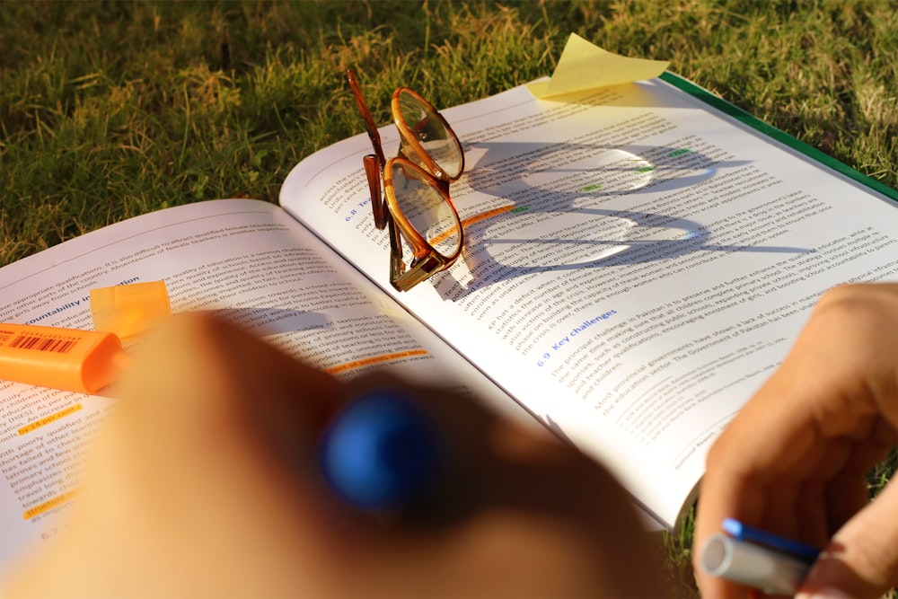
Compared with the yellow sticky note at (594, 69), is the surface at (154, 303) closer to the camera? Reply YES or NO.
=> YES
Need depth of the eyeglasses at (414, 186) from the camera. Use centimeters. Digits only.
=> 64.6
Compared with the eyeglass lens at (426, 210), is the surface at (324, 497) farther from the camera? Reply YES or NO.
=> NO
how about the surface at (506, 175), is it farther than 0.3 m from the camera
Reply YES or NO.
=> YES
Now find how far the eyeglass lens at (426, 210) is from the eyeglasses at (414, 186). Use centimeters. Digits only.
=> 1.2
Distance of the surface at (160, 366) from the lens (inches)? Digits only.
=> 18.6
